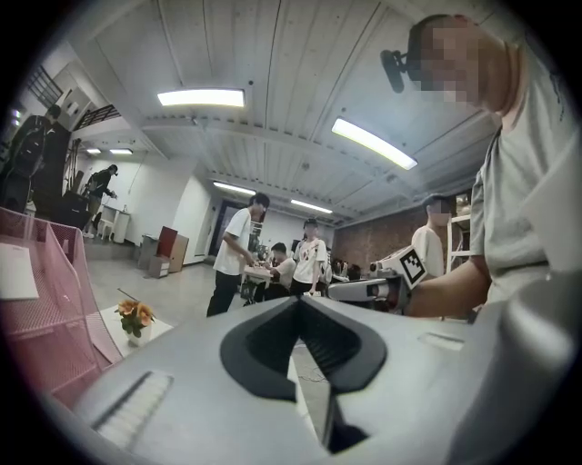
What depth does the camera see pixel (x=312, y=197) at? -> From the viewpoint of this photo, pixel (x=312, y=197) is 411 cm away.
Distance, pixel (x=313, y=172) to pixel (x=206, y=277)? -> The distance of pixel (x=313, y=172) from pixel (x=206, y=277) is about 368 cm.
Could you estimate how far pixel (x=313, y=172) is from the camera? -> The camera sees pixel (x=313, y=172) at a depth of 284 cm.
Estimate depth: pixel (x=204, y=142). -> The distance between the lens and pixel (x=204, y=142) is 228 cm.
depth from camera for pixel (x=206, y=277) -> From the viewpoint of this photo, pixel (x=206, y=277) is 312 cm away.
